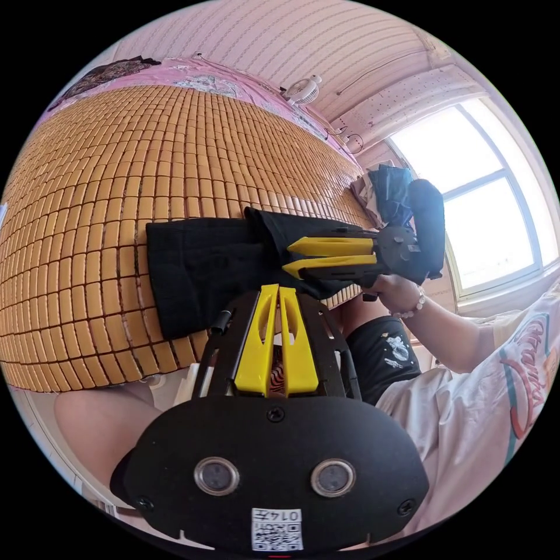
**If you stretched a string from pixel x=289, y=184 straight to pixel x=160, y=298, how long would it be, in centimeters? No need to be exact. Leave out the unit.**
37

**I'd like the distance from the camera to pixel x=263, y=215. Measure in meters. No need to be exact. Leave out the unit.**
0.25

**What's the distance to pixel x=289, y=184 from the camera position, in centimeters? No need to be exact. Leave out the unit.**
36

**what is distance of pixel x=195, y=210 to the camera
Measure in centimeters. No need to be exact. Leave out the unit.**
20

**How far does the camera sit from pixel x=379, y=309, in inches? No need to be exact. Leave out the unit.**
16

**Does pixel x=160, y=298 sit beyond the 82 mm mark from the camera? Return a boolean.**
True

